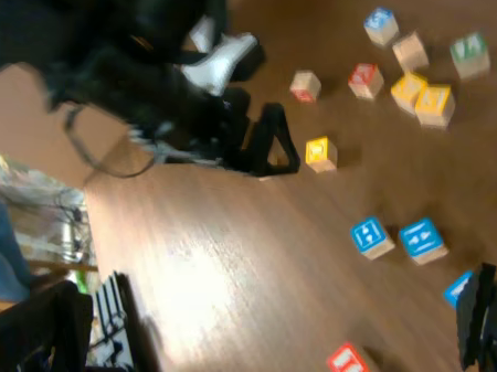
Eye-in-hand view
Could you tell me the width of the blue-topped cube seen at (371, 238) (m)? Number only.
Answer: 0.033
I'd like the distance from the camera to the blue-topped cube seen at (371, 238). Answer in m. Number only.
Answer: 0.368
